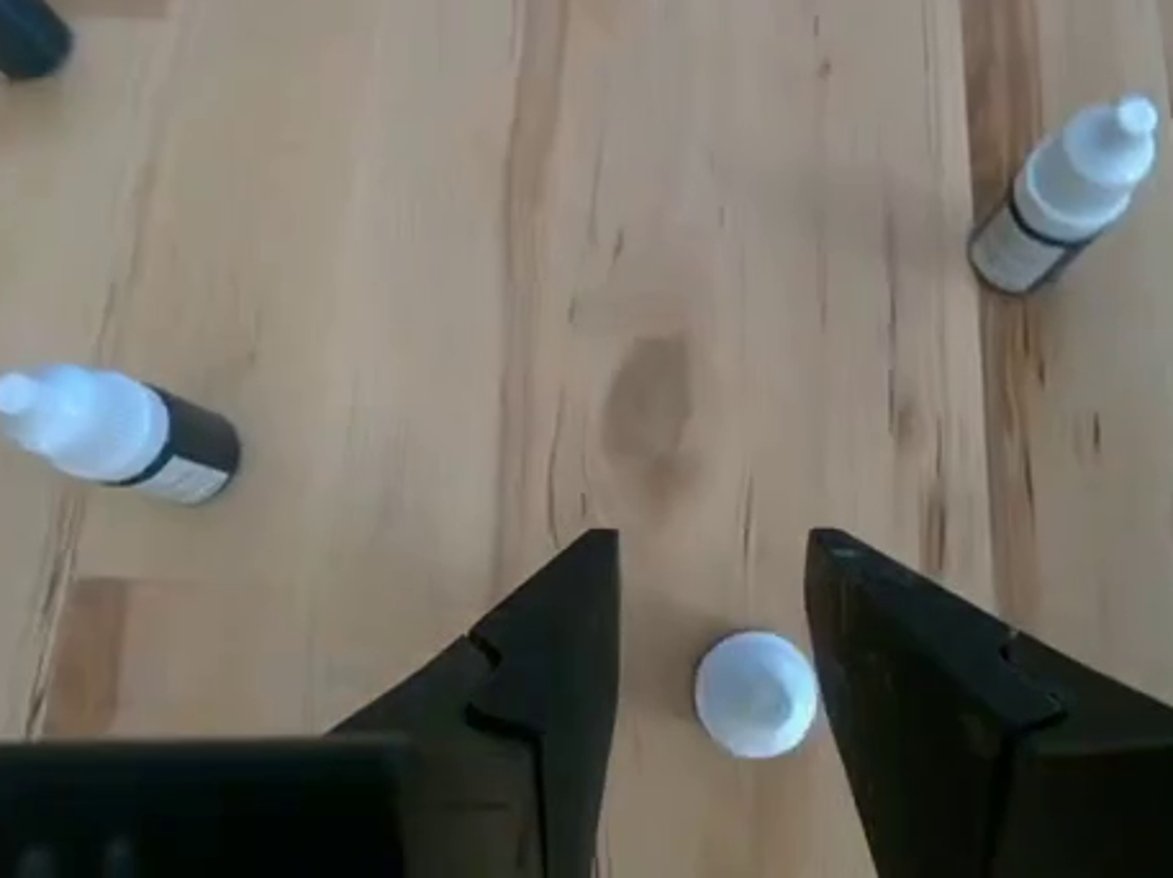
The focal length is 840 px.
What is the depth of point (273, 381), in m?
0.168
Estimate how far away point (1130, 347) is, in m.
0.166
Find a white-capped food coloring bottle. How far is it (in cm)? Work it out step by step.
Location: (755, 689)
Edges: (757, 632), (757, 758)
Span in pixels = 758 - 632 = 126 px
True span ≈ 1.9 cm
Depth = focal length · true span / span in pixels = 840 · 1.9 / 126 = 12.7 cm
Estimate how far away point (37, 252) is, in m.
0.176
